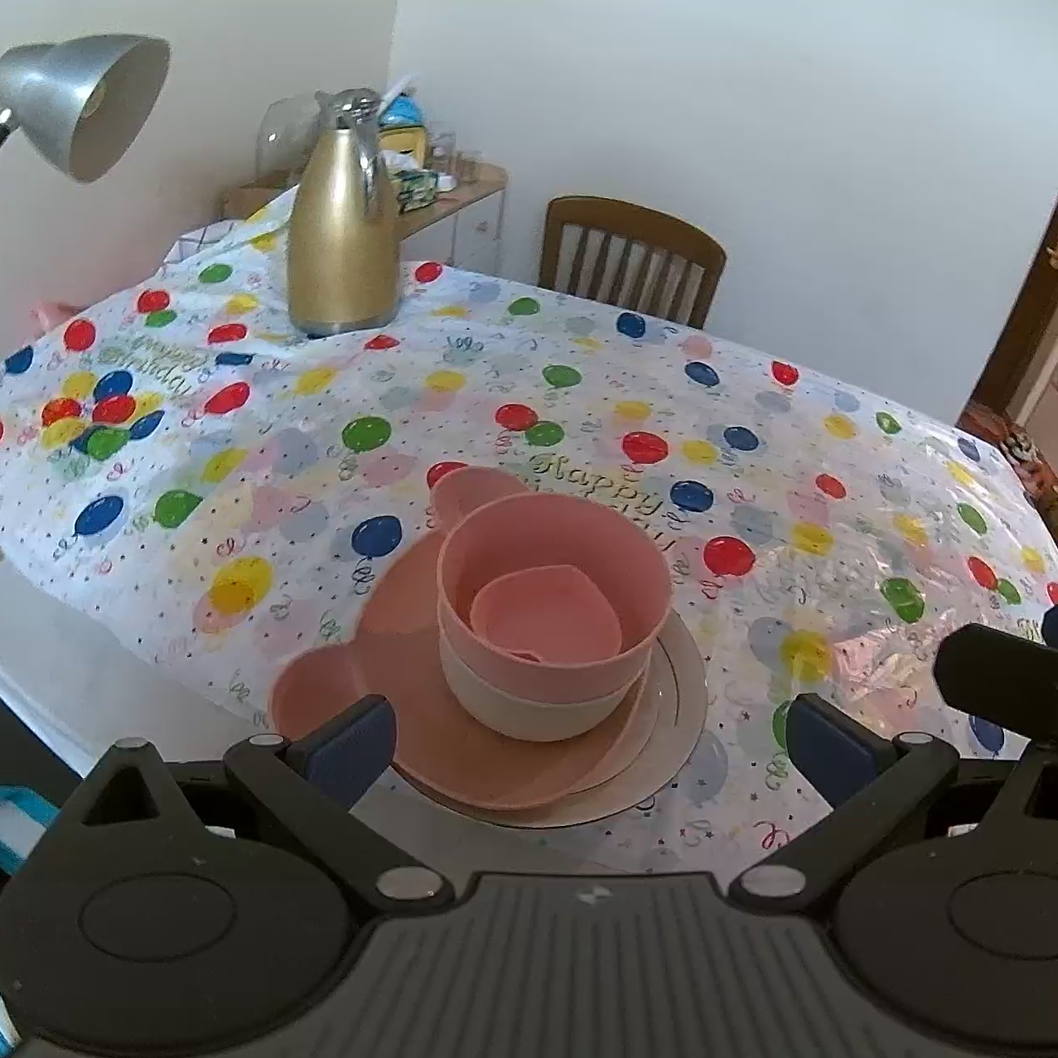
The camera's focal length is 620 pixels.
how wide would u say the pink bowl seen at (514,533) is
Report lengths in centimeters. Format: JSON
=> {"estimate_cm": 11.2}
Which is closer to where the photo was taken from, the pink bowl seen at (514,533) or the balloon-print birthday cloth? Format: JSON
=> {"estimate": "pink bowl"}
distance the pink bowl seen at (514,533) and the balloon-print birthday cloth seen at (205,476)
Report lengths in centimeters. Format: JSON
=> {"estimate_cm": 30.5}
